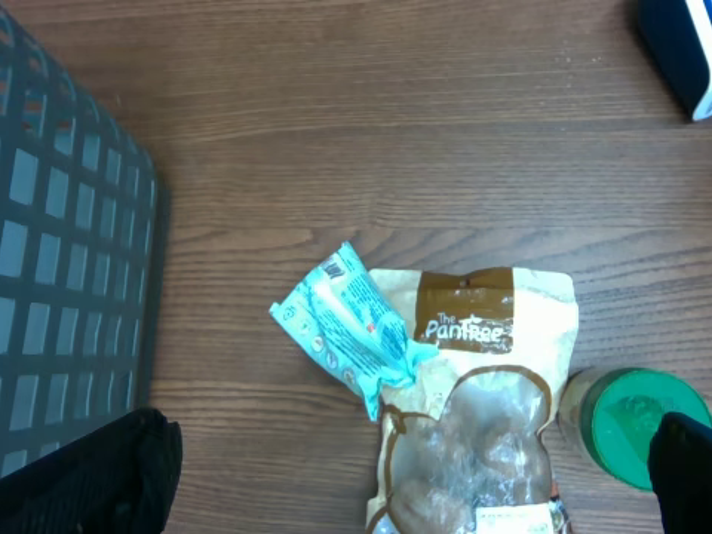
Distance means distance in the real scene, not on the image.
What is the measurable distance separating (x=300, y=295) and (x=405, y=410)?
0.364 feet

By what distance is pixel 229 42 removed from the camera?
1.462 feet

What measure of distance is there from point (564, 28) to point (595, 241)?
185 millimetres

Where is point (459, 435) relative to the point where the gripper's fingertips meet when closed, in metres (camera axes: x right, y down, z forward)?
(0.061, 0.079, 0.221)

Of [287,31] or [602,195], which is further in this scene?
[287,31]

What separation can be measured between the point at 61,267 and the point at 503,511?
0.293 m

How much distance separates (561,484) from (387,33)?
38.7 cm

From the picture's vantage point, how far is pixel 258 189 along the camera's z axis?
0.411 metres

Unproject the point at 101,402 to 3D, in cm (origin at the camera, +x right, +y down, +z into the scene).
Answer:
(-15.6, 8.4, 31.1)

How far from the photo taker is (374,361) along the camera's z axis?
312 millimetres

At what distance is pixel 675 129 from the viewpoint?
13.98 inches

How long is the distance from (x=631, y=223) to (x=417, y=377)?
0.201 metres

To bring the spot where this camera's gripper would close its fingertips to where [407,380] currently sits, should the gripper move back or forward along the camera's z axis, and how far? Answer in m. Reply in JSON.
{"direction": "forward", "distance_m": 0.212}

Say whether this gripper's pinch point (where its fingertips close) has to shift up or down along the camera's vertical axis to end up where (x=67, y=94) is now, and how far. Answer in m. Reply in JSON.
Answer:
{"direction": "up", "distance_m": 0.131}

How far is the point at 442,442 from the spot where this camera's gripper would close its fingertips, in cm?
24.0

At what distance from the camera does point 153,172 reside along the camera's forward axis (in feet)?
1.250

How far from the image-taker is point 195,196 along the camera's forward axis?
0.420 metres

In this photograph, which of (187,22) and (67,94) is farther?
(187,22)

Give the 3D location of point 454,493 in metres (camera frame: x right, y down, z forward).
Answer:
(0.063, 0.145, 0.302)

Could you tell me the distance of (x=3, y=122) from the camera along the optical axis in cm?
23.7

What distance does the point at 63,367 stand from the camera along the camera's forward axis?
0.275 metres

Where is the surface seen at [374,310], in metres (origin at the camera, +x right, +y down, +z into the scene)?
(0.013, 0.030, 0.326)

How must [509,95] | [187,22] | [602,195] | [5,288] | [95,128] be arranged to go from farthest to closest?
1. [187,22]
2. [509,95]
3. [602,195]
4. [95,128]
5. [5,288]

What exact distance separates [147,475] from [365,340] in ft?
0.777

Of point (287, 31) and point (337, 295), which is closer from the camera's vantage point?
point (337, 295)

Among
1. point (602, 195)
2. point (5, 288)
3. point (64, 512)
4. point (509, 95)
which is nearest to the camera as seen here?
point (64, 512)

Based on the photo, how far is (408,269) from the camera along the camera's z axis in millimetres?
373
